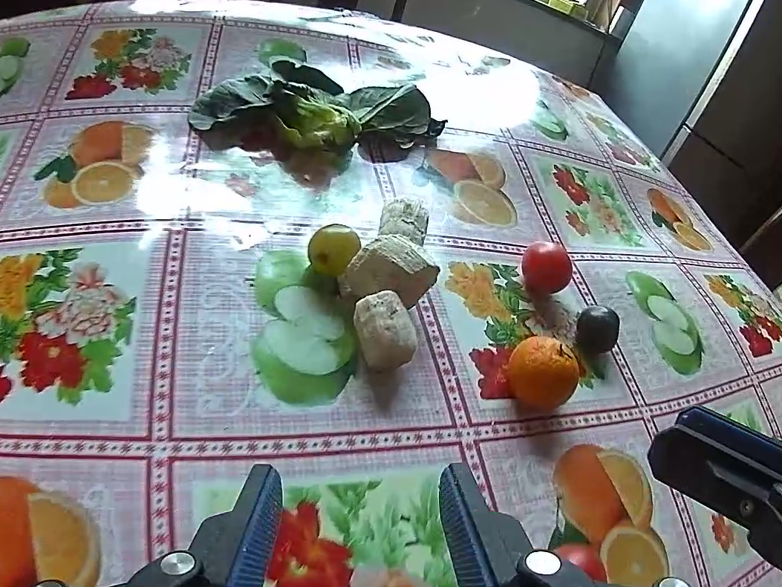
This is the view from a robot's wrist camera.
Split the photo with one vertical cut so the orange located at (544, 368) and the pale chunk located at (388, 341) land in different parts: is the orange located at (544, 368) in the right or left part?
Right
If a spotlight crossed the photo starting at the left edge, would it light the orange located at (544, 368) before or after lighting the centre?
After
